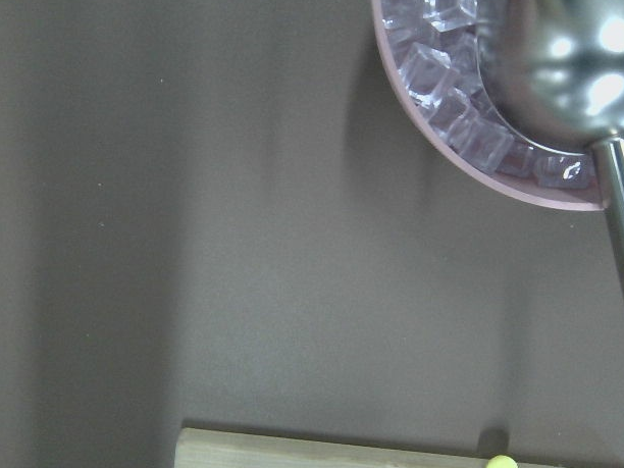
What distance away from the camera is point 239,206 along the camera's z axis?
0.301 m

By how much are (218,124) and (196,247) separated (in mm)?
79

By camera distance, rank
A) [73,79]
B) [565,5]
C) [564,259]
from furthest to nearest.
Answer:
1. [564,259]
2. [73,79]
3. [565,5]

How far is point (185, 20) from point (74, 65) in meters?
0.072

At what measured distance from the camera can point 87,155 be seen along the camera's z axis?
0.958 feet

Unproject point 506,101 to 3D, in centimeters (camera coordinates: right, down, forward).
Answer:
(9.0, -6.1, 21.8)

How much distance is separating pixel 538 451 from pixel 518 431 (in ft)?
0.074

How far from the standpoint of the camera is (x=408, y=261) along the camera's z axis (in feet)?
1.024

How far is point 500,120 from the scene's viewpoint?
0.225 meters

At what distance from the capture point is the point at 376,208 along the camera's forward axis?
1.001 feet

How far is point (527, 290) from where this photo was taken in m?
0.319

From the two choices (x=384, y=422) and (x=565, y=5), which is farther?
(x=384, y=422)

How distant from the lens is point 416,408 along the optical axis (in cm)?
33.0

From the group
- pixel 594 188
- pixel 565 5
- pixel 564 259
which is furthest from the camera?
pixel 564 259

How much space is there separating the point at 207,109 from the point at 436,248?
0.563 feet

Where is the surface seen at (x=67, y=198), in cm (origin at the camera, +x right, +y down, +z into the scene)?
(-15.4, -2.2, 29.6)

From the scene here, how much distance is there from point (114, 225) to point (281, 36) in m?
0.158

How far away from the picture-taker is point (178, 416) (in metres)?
0.324

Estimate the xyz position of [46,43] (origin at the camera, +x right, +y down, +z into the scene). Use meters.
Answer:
(-0.159, -0.114, 0.280)

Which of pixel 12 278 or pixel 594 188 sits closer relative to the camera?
pixel 594 188

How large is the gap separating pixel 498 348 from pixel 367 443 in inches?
4.43

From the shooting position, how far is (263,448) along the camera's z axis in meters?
0.316

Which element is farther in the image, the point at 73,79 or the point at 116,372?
the point at 116,372
